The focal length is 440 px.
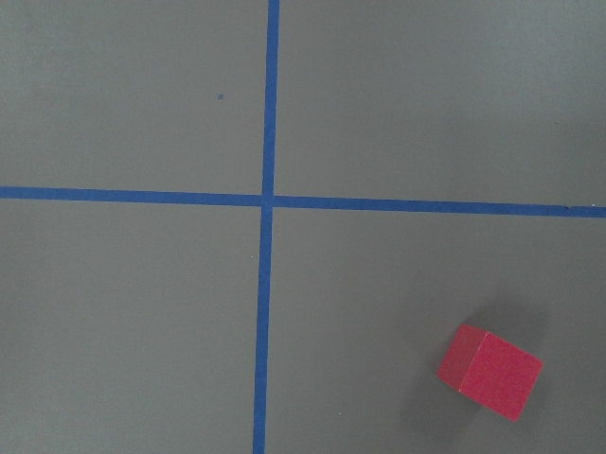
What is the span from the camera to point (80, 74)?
391 millimetres

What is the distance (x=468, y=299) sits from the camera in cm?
38.9

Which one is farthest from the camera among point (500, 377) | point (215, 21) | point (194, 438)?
point (215, 21)

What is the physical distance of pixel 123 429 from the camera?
371 mm

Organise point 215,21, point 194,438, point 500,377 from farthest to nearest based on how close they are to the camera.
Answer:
point 215,21 > point 194,438 > point 500,377

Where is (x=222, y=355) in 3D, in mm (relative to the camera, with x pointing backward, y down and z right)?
(-378, 109, -70)

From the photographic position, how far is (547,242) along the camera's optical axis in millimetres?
395

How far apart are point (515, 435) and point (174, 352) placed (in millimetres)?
305

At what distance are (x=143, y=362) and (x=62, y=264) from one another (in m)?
0.11

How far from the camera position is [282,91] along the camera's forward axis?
396 mm

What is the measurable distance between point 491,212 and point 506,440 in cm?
20.0

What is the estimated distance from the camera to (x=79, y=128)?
1.273 ft

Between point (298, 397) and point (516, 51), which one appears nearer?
point (298, 397)

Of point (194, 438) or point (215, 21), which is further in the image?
point (215, 21)

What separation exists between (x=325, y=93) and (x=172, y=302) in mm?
230

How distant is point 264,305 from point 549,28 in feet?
1.21

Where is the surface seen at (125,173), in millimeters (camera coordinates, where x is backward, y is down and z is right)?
(-387, -49, -156)

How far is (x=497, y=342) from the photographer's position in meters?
0.34

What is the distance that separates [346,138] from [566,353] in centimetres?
27.4

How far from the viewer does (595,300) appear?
39.3cm

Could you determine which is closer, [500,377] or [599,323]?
[500,377]

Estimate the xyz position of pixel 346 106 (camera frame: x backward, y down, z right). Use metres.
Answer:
(-0.397, -0.111, 0.039)

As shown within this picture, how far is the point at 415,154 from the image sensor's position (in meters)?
0.40
